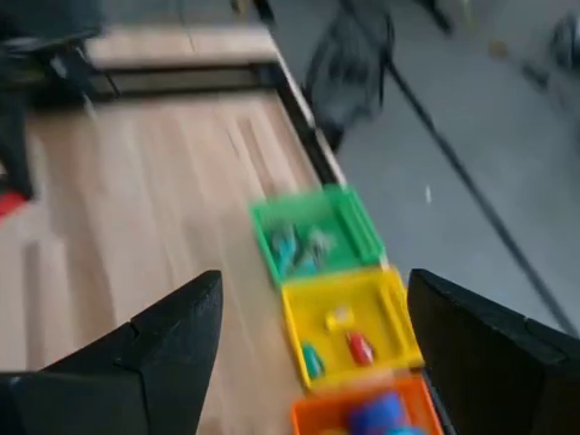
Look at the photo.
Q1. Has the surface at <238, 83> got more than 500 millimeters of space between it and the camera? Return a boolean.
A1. True

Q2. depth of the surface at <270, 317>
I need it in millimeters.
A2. 481

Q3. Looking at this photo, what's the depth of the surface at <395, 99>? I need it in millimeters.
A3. 2207

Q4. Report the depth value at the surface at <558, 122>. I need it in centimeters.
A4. 248.4

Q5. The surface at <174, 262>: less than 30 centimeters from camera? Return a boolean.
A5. False

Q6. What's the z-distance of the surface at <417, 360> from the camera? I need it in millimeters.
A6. 439

